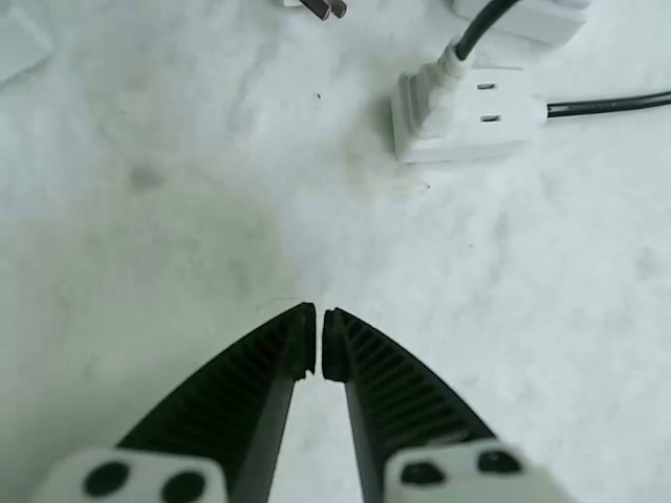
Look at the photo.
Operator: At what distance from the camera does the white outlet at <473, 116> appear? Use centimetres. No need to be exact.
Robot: Roughly 17 centimetres.
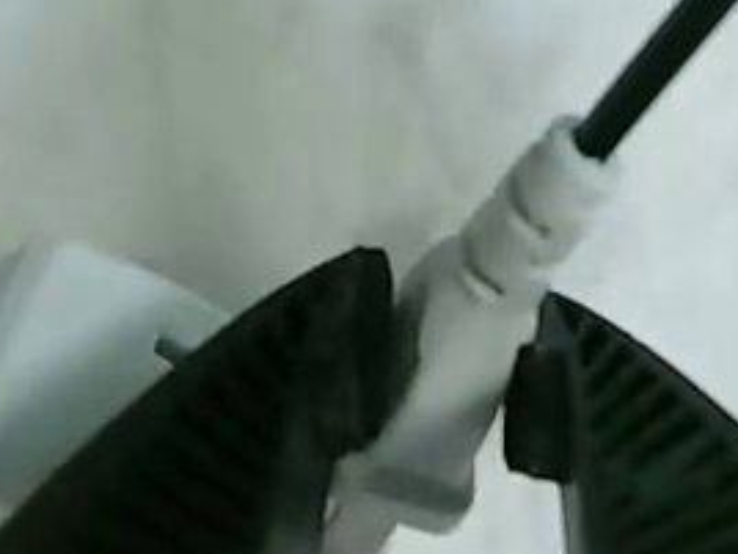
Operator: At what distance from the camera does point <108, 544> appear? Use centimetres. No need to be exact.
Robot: Roughly 10 centimetres.
